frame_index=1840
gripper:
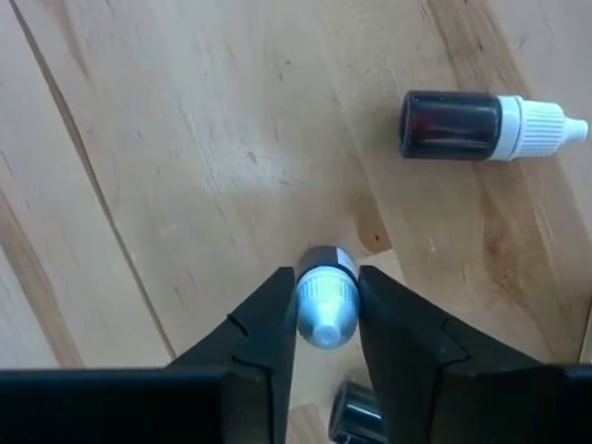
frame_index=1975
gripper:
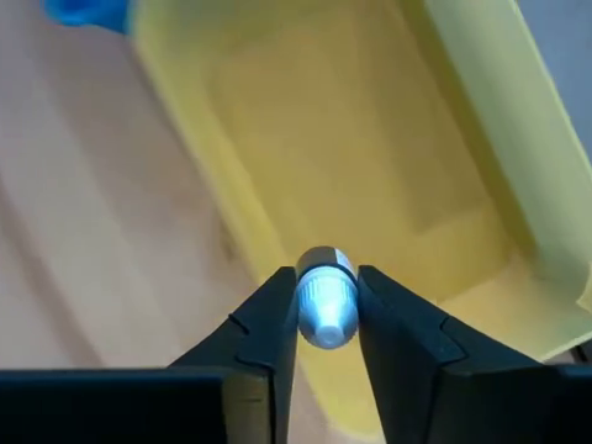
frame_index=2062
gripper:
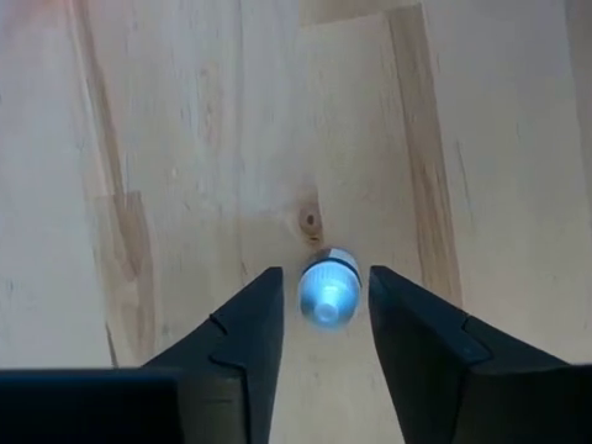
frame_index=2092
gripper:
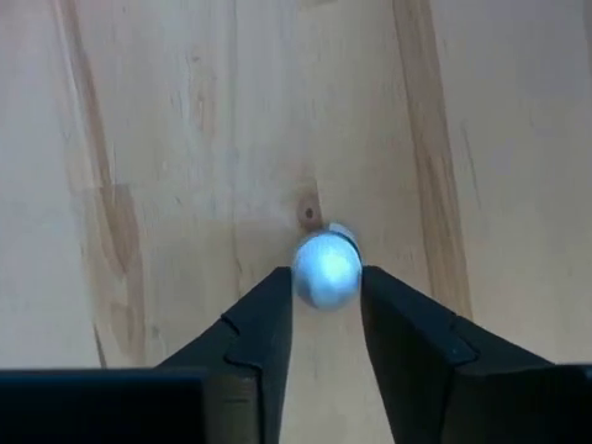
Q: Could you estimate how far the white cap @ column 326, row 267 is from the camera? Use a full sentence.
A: From the viewpoint of this photo, the white cap @ column 326, row 267 is 10.8 cm away.
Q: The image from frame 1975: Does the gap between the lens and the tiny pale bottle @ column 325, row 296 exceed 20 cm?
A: no
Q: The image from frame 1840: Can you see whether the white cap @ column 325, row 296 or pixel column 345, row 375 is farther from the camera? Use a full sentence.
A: Of the white cap @ column 325, row 296 and pixel column 345, row 375, the one farther from the camera is pixel column 345, row 375.
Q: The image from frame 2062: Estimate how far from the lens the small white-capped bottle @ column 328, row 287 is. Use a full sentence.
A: The estimated depth of the small white-capped bottle @ column 328, row 287 from the camera is 10.7 cm.
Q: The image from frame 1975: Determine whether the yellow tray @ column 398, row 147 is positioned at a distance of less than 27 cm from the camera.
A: yes
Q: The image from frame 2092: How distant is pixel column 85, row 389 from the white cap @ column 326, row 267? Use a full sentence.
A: Between the white cap @ column 326, row 267 and pixel column 85, row 389, the distance is 7.8 cm.
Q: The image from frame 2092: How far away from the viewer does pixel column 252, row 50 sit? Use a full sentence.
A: The camera sees pixel column 252, row 50 at a depth of 13.2 cm.
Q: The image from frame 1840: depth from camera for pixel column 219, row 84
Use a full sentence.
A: Pixel column 219, row 84 lies at roughly 12.7 cm from the camera.
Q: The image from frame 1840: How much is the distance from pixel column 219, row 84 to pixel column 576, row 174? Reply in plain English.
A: Straight-line distance, pixel column 219, row 84 to pixel column 576, row 174: 11.3 cm.
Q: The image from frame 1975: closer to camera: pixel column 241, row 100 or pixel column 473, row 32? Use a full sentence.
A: Looking at pixel column 241, row 100 and pixel column 473, row 32, what sits nearer the lens is pixel column 473, row 32.
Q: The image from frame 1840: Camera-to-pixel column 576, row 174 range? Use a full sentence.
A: The distance between the lens and pixel column 576, row 174 is 11.9 cm.
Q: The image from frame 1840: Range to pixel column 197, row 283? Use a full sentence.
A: Pixel column 197, row 283 lies at roughly 13.9 cm from the camera.
